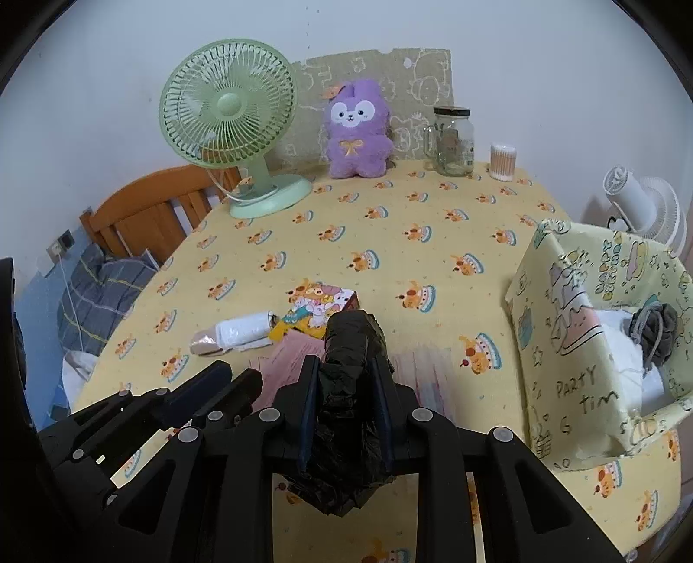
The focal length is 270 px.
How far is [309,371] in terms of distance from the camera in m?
0.103

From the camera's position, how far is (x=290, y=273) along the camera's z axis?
310mm

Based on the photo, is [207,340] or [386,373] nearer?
[386,373]

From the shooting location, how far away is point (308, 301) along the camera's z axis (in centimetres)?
23.5

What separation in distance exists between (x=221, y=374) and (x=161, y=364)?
16.1cm

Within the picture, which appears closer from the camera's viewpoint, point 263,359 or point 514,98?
point 263,359

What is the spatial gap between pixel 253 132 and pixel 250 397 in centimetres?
36.7

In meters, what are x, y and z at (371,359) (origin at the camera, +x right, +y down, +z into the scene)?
(0.012, 0.028, 0.118)

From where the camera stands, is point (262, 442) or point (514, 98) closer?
point (262, 442)

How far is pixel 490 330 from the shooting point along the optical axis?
208 mm

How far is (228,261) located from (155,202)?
2.055 feet

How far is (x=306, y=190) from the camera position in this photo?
0.483m

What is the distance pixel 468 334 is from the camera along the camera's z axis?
0.691ft

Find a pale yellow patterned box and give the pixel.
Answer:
[576,328]

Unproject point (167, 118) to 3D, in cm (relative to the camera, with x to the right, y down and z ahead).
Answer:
(-26.0, -26.2, 26.0)

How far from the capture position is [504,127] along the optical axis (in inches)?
17.44

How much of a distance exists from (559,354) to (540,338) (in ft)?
0.095

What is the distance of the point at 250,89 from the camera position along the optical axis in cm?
27.6
